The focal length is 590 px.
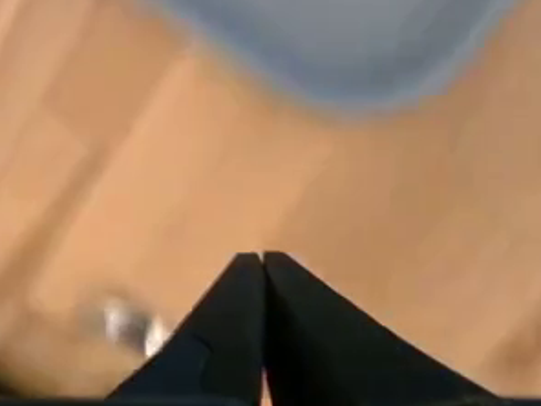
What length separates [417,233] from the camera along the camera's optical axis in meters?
0.32

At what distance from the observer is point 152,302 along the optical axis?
335 mm

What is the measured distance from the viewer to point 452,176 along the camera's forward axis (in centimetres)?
31.4

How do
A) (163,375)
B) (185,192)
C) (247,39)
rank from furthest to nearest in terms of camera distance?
1. (185,192)
2. (247,39)
3. (163,375)

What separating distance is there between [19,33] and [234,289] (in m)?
0.26

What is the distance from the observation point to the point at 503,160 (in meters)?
0.31

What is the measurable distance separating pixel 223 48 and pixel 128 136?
0.226ft

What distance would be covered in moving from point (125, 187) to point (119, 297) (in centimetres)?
6.6

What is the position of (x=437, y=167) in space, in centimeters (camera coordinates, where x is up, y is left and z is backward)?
(1.8, -8.3, -31.2)

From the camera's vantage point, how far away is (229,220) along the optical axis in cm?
32.1

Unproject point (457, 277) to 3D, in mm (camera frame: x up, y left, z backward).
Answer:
(-39, -98, -331)

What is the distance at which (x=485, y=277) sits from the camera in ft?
1.08

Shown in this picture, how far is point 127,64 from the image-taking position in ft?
0.97

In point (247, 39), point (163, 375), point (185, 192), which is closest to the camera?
point (163, 375)

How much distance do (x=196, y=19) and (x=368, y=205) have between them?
13.0 cm

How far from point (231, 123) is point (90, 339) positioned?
0.15 meters

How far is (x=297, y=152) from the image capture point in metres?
0.31

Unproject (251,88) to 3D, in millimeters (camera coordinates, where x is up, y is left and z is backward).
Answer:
(58, 11, -300)

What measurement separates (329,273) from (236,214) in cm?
6.0

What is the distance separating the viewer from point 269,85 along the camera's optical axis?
295mm

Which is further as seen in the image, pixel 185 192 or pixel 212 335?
pixel 185 192

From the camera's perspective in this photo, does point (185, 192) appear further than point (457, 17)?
Yes

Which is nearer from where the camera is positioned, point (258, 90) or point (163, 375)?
point (163, 375)
